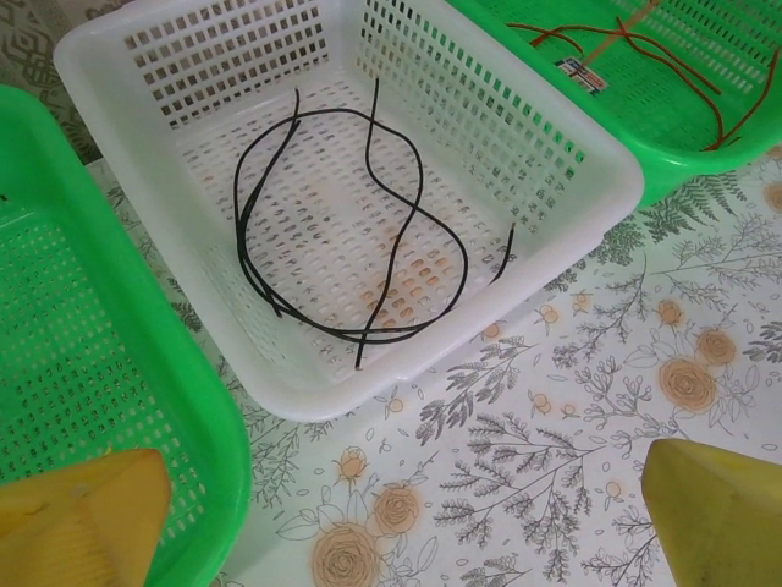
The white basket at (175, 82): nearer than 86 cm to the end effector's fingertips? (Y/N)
Y.
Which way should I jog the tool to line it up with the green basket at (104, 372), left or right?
left
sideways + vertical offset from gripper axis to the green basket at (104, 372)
Left 20.3 cm / down 11.9 cm.
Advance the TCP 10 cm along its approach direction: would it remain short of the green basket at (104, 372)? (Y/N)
Y.
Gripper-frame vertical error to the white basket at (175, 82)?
Up 5.9 cm.
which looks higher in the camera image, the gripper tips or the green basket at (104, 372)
The green basket at (104, 372).
